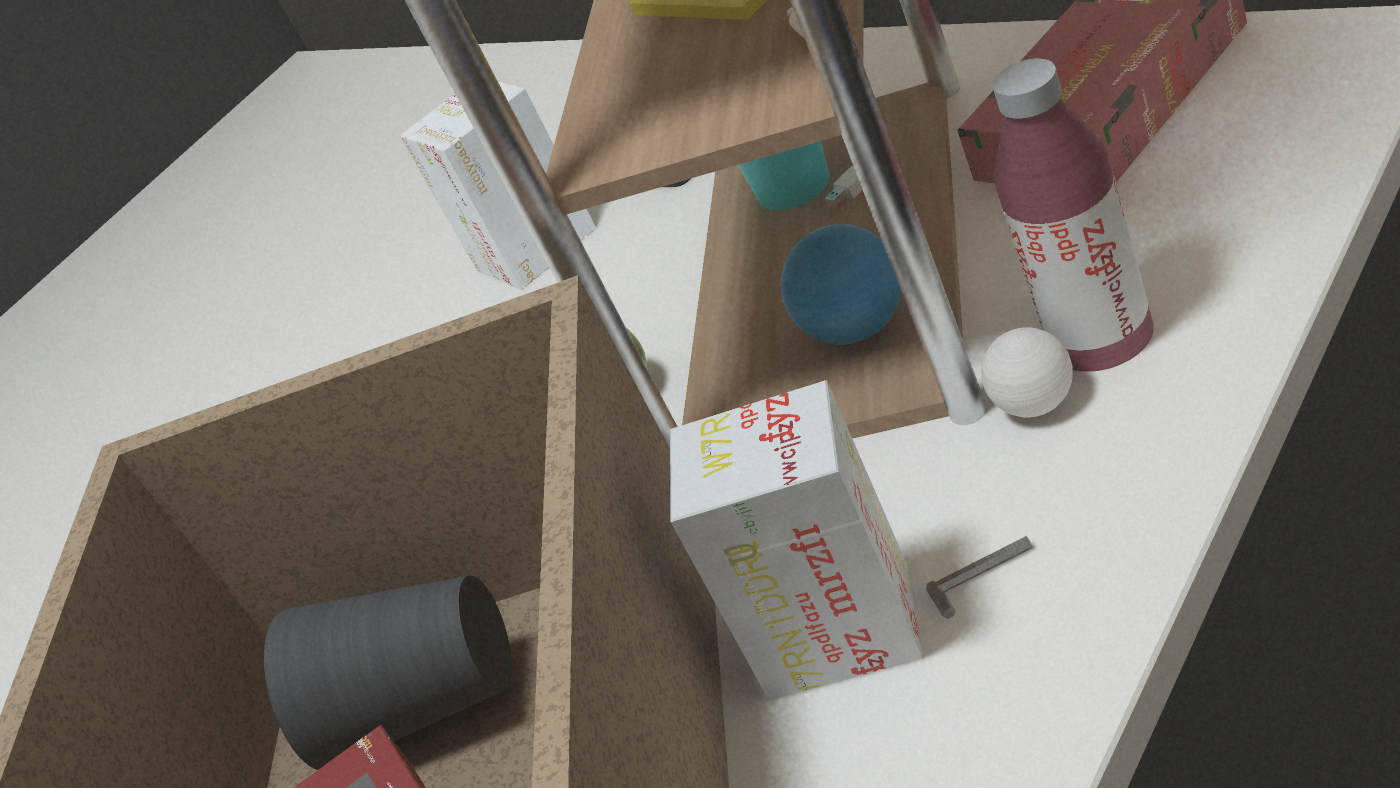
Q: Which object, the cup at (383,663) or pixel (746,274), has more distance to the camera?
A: Pixel (746,274).
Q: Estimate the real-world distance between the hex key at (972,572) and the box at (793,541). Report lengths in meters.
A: 0.114 metres.
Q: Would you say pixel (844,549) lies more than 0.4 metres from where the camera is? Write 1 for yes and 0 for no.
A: 1
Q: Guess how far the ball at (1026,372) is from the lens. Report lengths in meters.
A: 0.803 metres.
